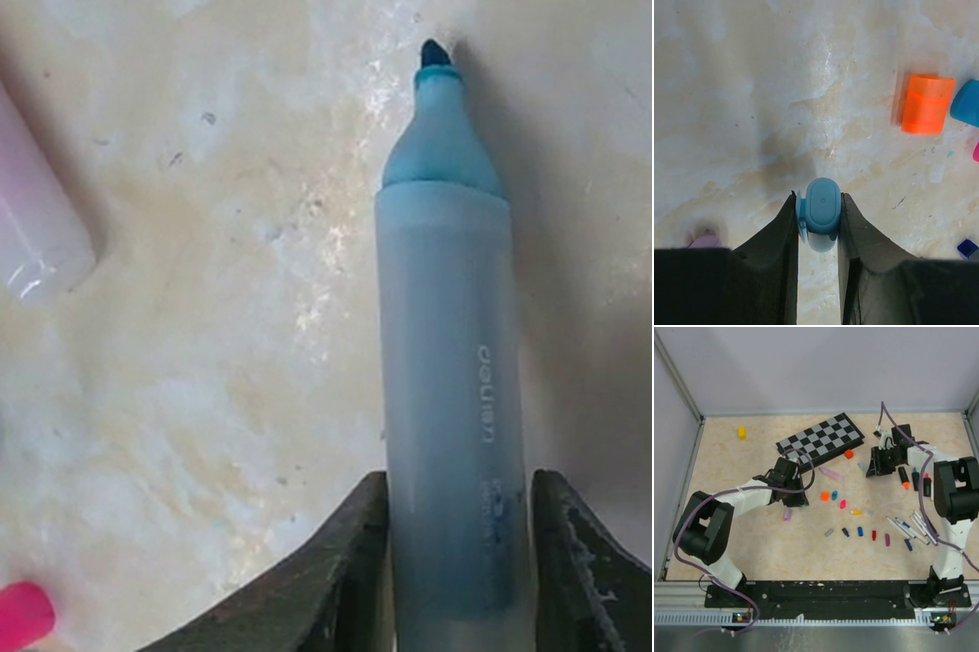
Q: How far is the uncapped light blue pen at (451, 272) from where the picture was taken?
A: Approx. 4.8 in.
Q: How far off is the surface at (644, 61) from whoever took this picture?
A: Approx. 4.8 in.
Q: Between the surface at (314, 289) and the surface at (422, 90), what's closest to the camera?
A: The surface at (422, 90).
Q: Could you estimate how far the surface at (632, 143) is from the camera?
A: Approx. 5.0 in.
Q: which one closer to camera, the surface at (306, 123) or the surface at (31, 343)?
A: The surface at (306, 123).
Q: What's the length of the vector from the surface at (31, 343) to the surface at (632, 143)?
A: Approx. 5.8 in.
Q: Let me know whether the surface at (651, 357) is farther from the camera than 3 in.
A: Yes.
